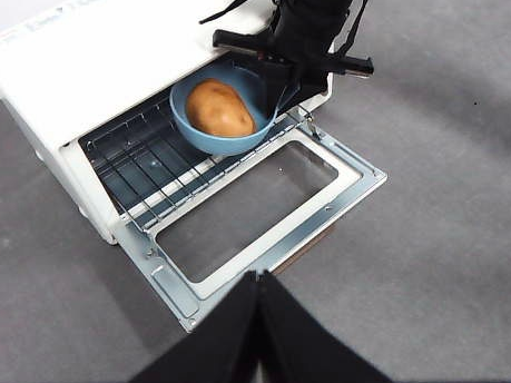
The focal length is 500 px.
**Question:** Tell me how much farther the gripper must advance to line up with the orange-brown potato at pixel <216, 109>. Use millimeters.
**Answer:** The orange-brown potato at pixel <216, 109>: 438 mm.

**Question:** What lateral offset do the fingertips have to make up to be aligned with the cream TOSHIBA oven at pixel <85, 74> (millimeters)?
**Answer:** That's 173 mm left.

**Question:** Is the cream TOSHIBA oven at pixel <85, 74> beyond where the jaws end up after a 200 mm advance along their pointing direction? Answer yes or no.
**Answer:** Yes

